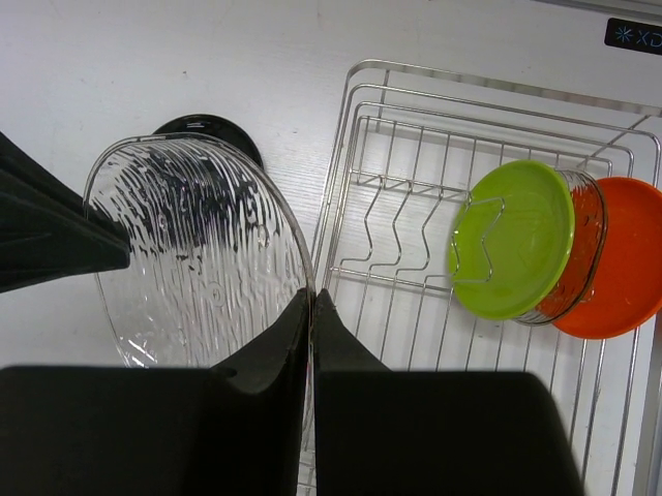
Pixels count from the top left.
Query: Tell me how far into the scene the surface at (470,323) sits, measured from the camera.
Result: That's 44.9 cm.
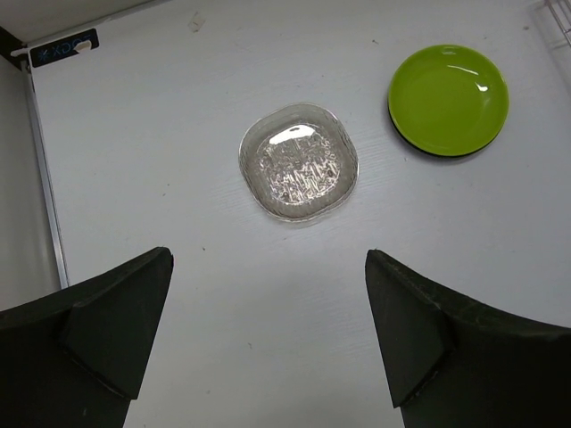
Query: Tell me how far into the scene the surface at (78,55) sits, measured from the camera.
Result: That's 53.0 cm.
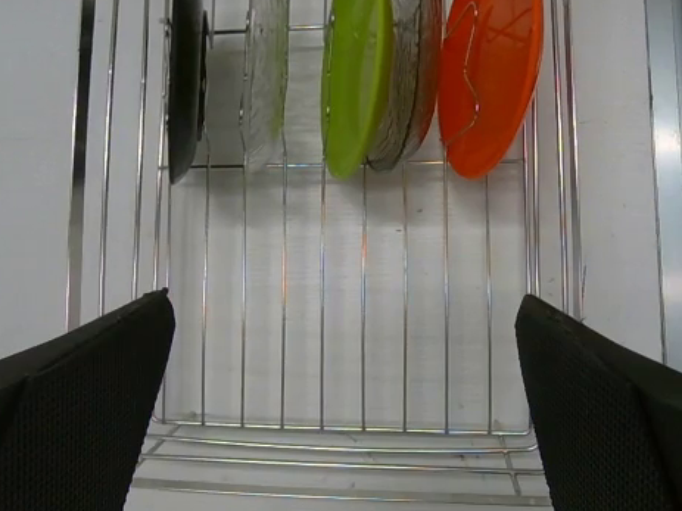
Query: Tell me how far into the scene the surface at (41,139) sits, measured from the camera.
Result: That's 49.7 cm.
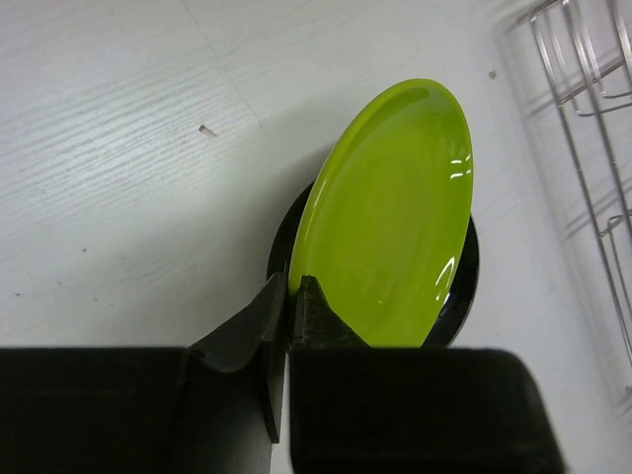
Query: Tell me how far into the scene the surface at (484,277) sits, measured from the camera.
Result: That's 29.3 cm.
